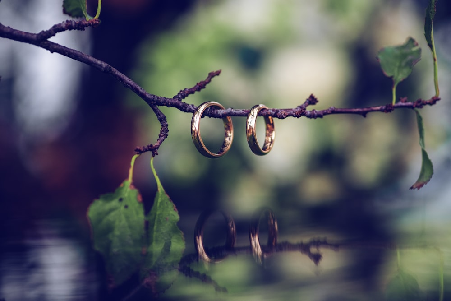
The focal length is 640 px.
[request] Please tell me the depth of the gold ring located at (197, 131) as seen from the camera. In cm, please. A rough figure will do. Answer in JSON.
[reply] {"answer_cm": 24}
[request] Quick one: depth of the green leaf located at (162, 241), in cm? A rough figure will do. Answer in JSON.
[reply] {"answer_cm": 25}
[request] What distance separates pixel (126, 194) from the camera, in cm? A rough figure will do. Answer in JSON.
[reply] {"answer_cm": 24}
